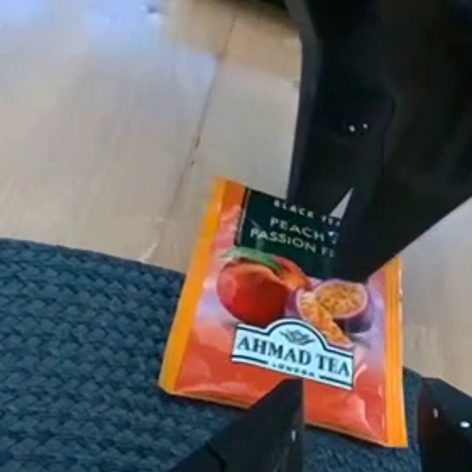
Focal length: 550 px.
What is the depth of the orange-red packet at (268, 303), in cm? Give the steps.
Physical size ≈ 6.5 cm
Opposite edges: (185, 283), (399, 336)
Apparent size = √((399 − 185)² + (336 − 283)²) = 220 px
Distance = focal length × physical size / apparent size = 550 × 6.5 / 220 = 16.2 cm
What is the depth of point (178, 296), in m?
0.149
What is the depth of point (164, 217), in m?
0.170
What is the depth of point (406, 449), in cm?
14.6
